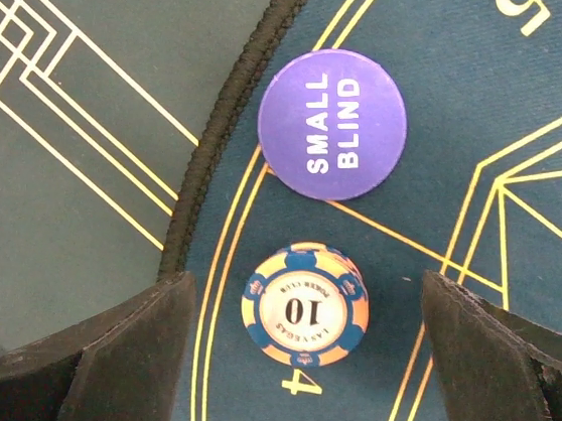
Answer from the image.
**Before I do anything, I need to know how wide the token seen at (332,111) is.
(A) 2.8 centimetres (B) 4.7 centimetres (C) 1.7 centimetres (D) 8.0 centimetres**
B

